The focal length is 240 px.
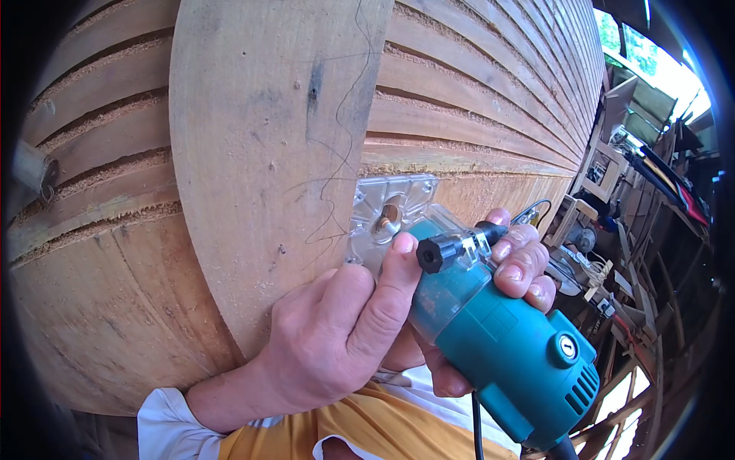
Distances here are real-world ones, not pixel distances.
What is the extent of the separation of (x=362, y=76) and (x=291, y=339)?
0.486ft

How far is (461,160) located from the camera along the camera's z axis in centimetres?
22.2

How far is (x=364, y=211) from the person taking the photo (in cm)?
17.6

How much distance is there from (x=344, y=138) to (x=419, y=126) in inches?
2.98

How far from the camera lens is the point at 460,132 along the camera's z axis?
0.646 feet

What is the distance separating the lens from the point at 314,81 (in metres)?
0.093

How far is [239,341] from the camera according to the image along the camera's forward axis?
0.169m

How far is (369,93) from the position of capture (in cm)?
11.2

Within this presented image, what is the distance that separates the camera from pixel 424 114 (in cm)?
16.3

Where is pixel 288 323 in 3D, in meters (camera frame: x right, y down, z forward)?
(-0.048, 0.055, 0.127)

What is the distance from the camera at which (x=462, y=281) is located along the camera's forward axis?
123mm

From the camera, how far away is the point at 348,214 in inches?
6.22

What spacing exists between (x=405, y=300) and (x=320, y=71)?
0.407ft

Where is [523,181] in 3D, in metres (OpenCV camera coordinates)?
(0.283, -0.090, 0.358)

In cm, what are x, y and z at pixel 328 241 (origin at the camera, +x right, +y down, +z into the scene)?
(-2.8, 0.7, 16.3)

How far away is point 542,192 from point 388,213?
0.529 m

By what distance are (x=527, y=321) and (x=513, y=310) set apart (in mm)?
10
